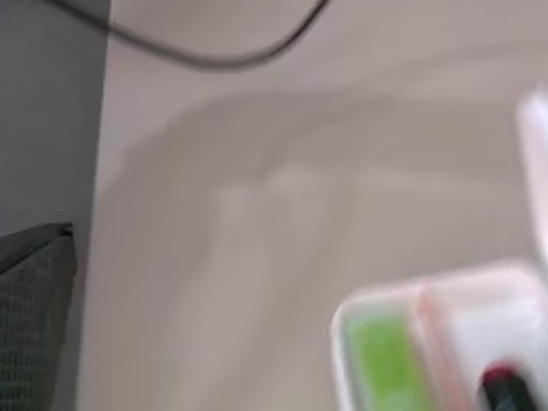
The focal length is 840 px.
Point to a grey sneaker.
not visible
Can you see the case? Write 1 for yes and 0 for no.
1
